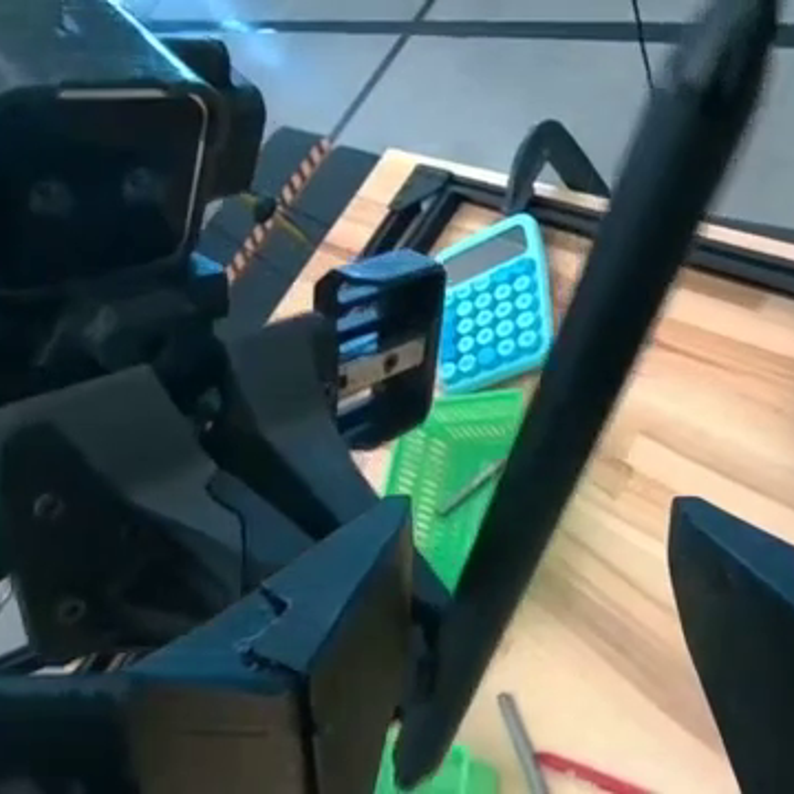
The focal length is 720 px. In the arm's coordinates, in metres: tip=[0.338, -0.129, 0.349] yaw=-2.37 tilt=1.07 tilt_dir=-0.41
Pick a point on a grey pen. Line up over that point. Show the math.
Grey pen: at (519, 737)
Where the gripper would land: (549, 524)
Gap right in the image ≈ -0.218 m
Gap up in the image ≈ 0.032 m (measured in the arm's xy plane; from this camera angle, the point appears below the landing spot)
Image right, in the arm's axes = (cos(yaw), sin(yaw)) = (cos(-2.37), sin(-2.37)) = (-0.717, -0.697)
Image up, in the arm's axes = (-sin(yaw), cos(yaw)) = (0.697, -0.717)
Move = gap right × image right + gap up × image up = -0.218 × (-0.717, -0.697) + 0.032 × (0.697, -0.717) = (0.179, 0.129) m
New position = tip + move = (0.338, -0.129) + (0.179, 0.129) = (0.517, 0.000) m
Distance to move = √(0.179² + 0.129²) = 0.221 m
Already lined up (within 0.02 m)? 0.221 ≥ 0.02, so no
